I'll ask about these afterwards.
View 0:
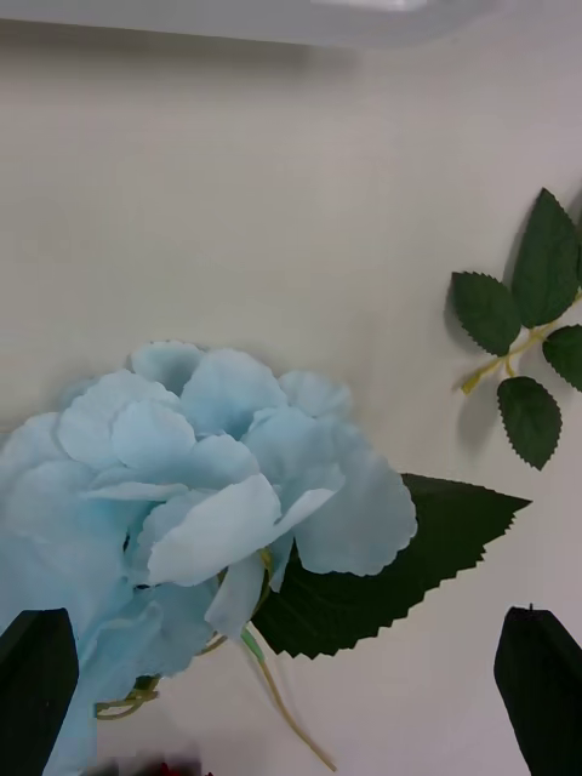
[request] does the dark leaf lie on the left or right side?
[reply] right
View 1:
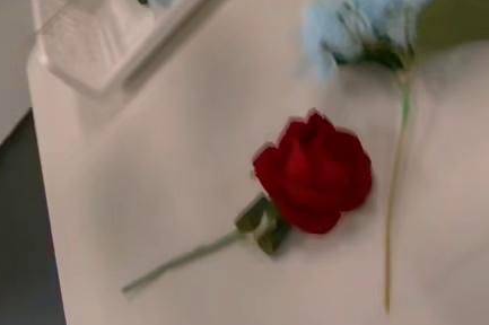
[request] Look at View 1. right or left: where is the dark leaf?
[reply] right
